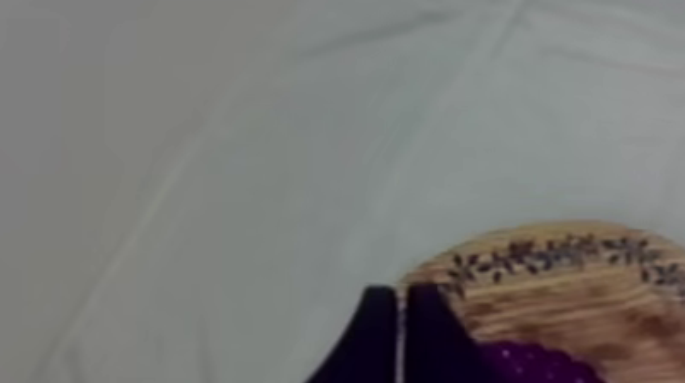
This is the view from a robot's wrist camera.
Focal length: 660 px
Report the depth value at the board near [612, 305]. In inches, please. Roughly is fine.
15 inches.

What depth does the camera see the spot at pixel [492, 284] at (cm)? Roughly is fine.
43 centimeters.

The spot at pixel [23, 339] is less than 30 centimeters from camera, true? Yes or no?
No.

